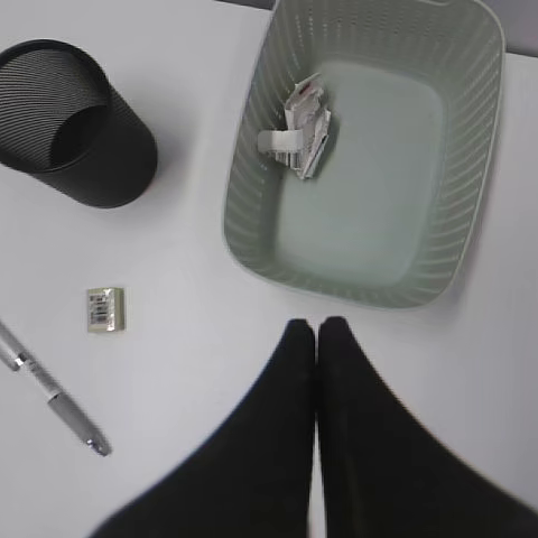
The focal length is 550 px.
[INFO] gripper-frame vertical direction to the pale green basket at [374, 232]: down
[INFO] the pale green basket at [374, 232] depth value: 40cm
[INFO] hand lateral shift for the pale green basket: 5cm right
